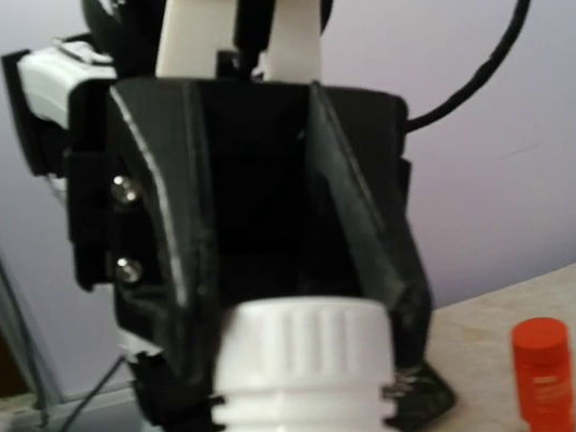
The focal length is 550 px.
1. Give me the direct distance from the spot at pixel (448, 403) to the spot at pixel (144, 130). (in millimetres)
That's roughly 491 mm.
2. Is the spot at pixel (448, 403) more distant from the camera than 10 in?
yes
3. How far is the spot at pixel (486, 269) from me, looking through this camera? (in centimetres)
That's 79.7 cm.
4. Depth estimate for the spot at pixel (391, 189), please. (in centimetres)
Roughly 10.8 cm from the viewpoint.
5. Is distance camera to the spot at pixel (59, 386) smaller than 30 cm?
no
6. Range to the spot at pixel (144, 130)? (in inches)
Around 4.4 in.
